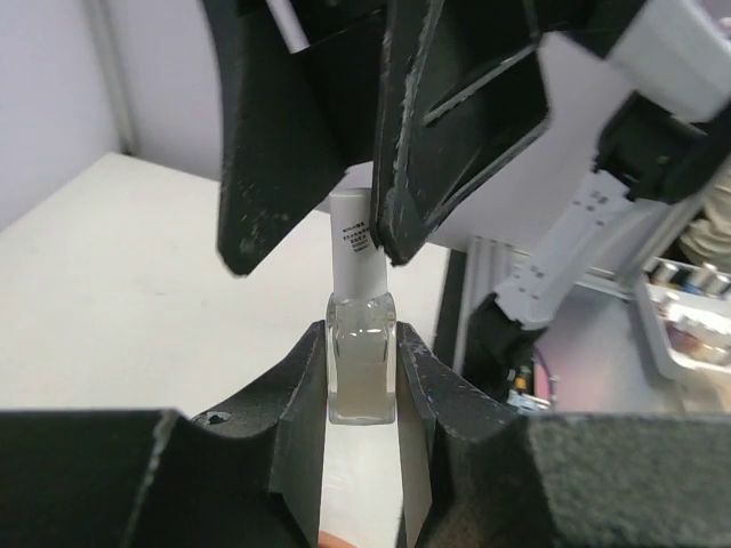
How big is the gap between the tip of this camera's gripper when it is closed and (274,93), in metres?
0.088

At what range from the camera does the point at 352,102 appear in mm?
176

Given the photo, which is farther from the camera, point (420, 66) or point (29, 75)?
point (29, 75)

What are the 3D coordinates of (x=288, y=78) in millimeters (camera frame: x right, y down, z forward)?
(-28, -72, 159)

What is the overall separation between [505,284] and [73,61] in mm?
788

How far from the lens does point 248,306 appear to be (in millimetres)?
678

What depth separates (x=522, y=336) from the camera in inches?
21.36

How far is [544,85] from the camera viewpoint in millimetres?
137

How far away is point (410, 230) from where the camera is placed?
0.110 meters

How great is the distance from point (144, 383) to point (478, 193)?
0.616 metres

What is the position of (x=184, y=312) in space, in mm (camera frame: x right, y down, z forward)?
(-268, 46, 652)

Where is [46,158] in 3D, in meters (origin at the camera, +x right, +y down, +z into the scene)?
(-0.542, -0.207, 0.746)

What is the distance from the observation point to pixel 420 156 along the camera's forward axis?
0.362 feet

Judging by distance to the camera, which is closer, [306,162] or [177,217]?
[306,162]

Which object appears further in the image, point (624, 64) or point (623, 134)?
point (623, 134)

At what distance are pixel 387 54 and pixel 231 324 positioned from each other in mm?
594

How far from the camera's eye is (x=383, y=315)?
5.11 inches

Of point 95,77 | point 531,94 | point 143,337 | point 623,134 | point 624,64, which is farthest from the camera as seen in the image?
point 95,77

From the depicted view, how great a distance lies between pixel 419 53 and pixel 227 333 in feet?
1.933

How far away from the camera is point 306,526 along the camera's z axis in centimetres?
8.6

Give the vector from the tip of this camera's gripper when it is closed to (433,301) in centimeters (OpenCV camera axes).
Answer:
(11.0, 1.8, 59.9)

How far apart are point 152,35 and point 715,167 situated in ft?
2.742

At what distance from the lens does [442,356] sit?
2.218 feet

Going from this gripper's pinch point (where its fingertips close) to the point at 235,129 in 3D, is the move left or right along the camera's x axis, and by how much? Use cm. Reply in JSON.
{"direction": "left", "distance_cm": 4.1}

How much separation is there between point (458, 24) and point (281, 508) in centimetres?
12.0

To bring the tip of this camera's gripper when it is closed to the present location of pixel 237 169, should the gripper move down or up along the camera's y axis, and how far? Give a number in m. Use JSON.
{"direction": "up", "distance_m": 0.053}

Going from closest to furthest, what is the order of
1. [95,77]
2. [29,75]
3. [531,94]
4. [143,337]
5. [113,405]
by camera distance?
[531,94]
[113,405]
[143,337]
[29,75]
[95,77]
